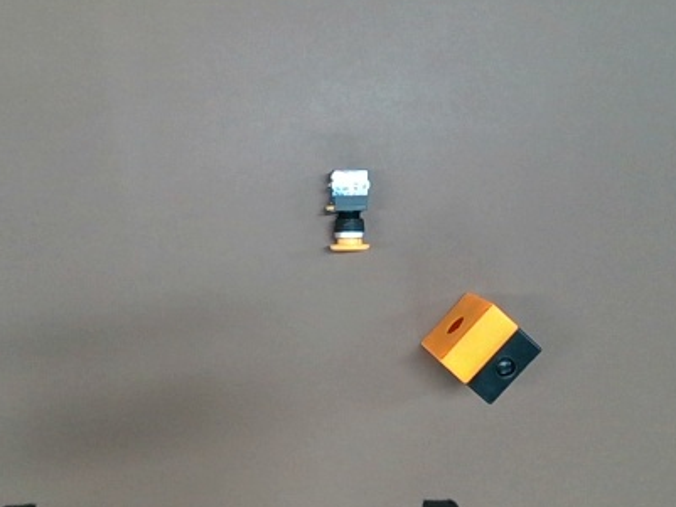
Prompt: Check whether the distance from the camera to pixel <627, 349> exceeds 30 cm.
Response: Yes

Prompt: Could you check if pixel <494, 12> is closer to the camera than 30 cm?
Response: No

Prompt: Find the distance between pixel <149, 362> and the camera. Answer in cm. Leave out the unit.
Response: 63.9

